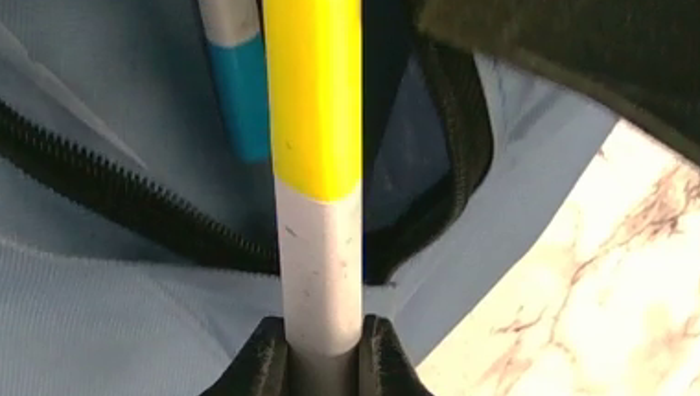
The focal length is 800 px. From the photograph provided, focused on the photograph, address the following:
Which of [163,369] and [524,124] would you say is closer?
[163,369]

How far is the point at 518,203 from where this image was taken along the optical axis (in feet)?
0.921

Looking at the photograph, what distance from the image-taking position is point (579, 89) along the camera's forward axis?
11.1 cm

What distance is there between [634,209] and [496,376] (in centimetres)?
10.8

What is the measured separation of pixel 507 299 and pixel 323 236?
10.20 inches

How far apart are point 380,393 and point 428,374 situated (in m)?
0.246

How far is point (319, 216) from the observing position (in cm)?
10.8

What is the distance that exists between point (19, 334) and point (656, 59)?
0.150 metres

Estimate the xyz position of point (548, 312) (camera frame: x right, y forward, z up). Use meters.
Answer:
(0.093, 0.370, -0.054)

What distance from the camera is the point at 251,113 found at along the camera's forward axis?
18.7 centimetres

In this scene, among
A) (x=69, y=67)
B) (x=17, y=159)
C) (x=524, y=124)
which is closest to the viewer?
(x=17, y=159)

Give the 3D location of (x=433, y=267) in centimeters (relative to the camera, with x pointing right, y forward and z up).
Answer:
(2.9, 26.9, -2.4)

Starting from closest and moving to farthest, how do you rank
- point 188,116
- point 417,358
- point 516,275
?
point 188,116
point 417,358
point 516,275

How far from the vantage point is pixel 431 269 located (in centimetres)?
26.8

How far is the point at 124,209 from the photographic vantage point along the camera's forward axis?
0.155m

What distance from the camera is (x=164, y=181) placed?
19.2 cm

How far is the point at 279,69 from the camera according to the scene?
99 millimetres

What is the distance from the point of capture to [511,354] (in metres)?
0.363

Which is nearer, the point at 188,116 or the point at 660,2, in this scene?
the point at 660,2

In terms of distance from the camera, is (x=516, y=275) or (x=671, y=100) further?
(x=516, y=275)

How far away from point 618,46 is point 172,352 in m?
0.145

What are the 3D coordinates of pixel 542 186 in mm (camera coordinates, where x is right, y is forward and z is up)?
(69, 283, 4)
